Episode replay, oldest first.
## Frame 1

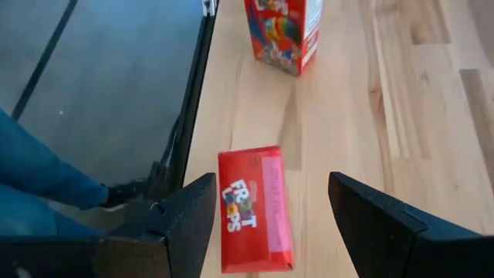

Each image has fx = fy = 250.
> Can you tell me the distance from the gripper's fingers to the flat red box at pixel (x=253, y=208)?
roughly 4 centimetres
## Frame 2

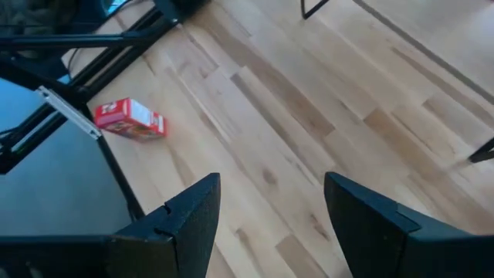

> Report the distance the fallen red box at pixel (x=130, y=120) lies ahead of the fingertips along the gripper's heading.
roughly 34 centimetres
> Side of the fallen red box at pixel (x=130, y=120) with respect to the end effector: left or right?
left
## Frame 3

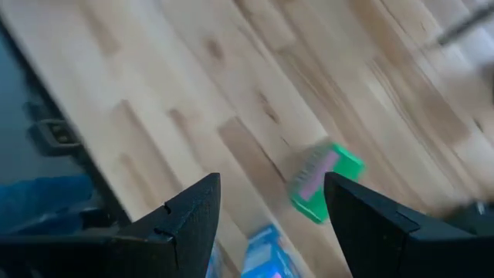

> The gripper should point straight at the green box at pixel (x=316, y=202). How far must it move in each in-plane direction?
5 centimetres to the right, 8 centimetres down
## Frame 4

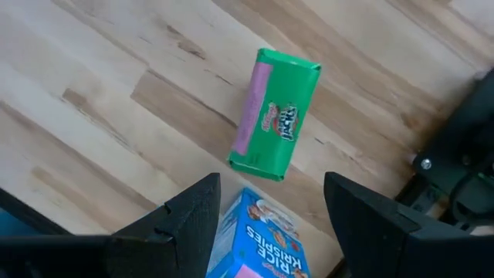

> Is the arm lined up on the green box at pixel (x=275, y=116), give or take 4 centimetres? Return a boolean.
true
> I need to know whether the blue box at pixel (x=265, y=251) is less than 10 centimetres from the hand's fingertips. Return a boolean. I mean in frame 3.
false
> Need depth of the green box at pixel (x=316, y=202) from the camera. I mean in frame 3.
roughly 24 centimetres
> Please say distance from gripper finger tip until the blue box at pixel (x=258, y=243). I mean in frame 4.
roughly 11 centimetres
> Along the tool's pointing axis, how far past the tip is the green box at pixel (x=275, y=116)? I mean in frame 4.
roughly 4 centimetres
